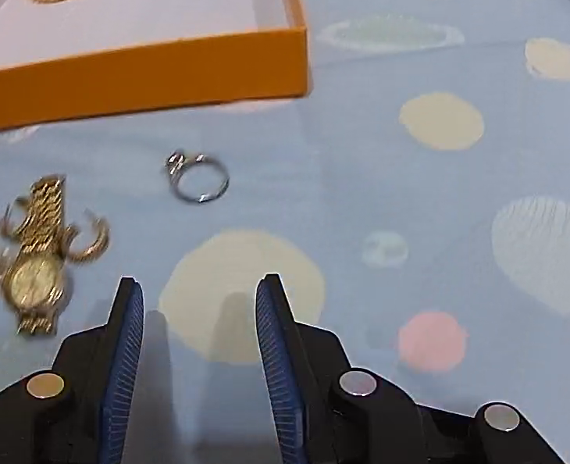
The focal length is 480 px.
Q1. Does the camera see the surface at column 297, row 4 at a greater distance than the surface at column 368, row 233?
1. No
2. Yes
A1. 2

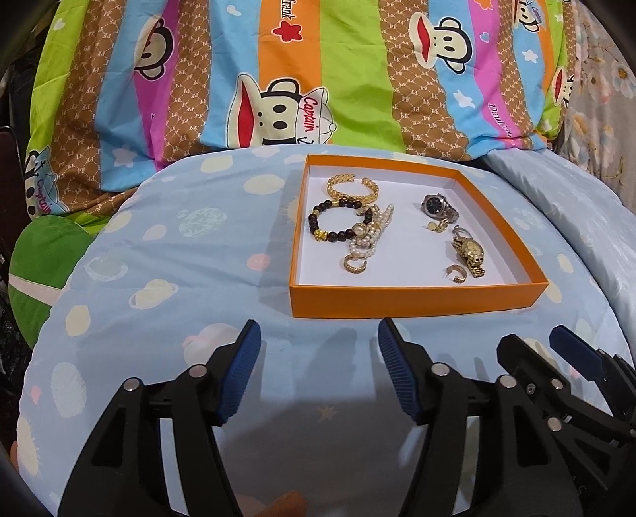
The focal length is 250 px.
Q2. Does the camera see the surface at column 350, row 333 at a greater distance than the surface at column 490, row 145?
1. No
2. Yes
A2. 1

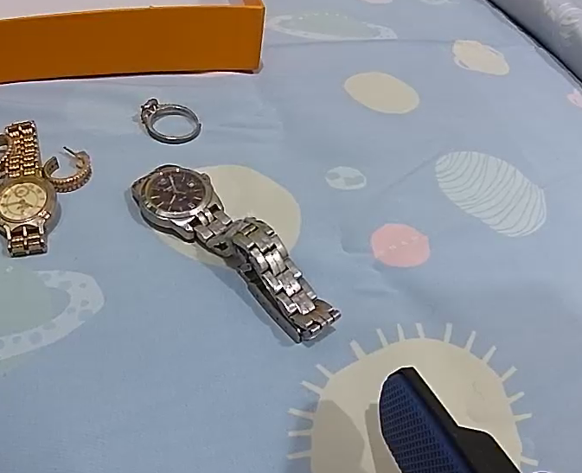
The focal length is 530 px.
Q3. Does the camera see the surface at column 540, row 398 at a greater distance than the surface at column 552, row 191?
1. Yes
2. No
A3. 2

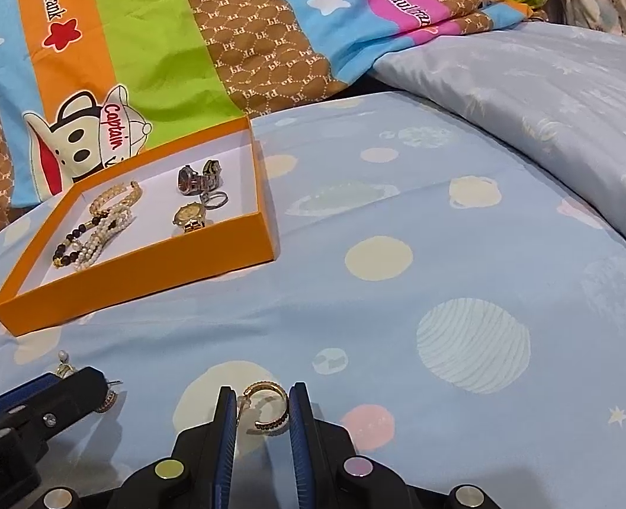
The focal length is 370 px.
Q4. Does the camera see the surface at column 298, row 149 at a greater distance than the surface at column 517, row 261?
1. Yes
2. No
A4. 1

